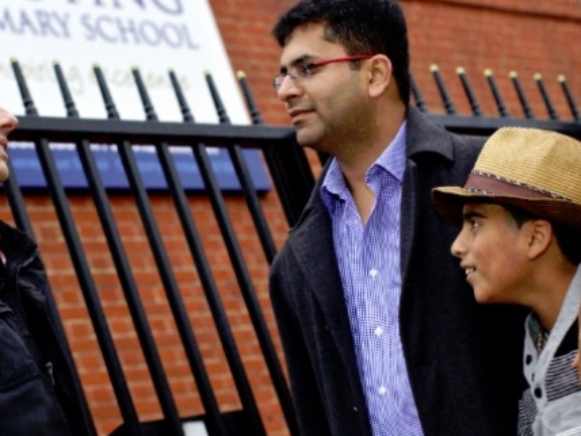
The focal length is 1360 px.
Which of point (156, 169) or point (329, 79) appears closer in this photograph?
point (329, 79)

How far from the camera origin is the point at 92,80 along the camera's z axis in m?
8.09

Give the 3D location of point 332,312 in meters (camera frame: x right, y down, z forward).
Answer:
(0.11, 0.24, 3.40)

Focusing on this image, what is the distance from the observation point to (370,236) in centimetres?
349

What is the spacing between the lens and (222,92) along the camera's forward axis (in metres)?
8.62

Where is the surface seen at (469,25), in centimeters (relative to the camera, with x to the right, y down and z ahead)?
(149, -160, 1125)

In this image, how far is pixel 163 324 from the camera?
25.4ft

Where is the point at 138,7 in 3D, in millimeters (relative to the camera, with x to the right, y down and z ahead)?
(-966, -1341, 8629)

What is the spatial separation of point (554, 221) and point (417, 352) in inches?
18.6

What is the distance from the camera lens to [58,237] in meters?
7.55

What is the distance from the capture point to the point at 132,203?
8.04 metres

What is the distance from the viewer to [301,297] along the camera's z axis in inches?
138

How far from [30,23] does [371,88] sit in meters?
4.75

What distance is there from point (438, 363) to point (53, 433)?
0.93 meters

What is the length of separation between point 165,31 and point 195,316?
190cm

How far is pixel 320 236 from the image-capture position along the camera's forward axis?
354 cm

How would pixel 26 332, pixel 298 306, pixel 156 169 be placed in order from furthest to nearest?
1. pixel 156 169
2. pixel 298 306
3. pixel 26 332

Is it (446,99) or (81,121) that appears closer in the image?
(81,121)

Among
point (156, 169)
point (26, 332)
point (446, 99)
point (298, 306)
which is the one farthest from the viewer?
point (156, 169)

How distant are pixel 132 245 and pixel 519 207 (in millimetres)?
5068

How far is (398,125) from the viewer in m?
3.69

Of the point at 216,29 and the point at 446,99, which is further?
the point at 216,29

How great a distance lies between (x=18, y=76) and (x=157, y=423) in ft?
3.63
